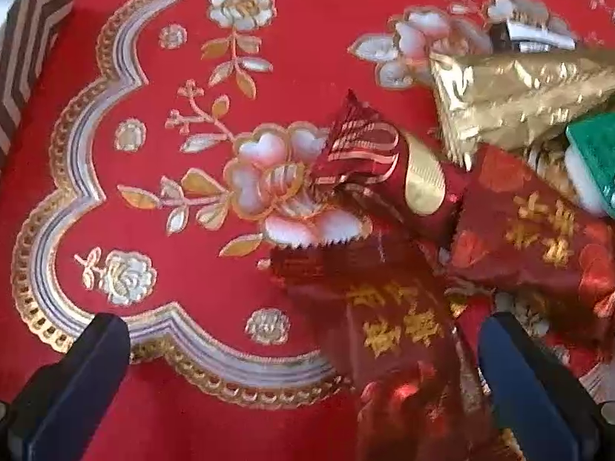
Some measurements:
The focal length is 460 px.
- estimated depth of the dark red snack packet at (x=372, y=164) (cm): 13.8
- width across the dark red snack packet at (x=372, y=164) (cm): 2.8
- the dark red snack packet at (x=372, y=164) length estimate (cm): 4.6
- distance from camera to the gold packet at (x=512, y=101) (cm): 15.5
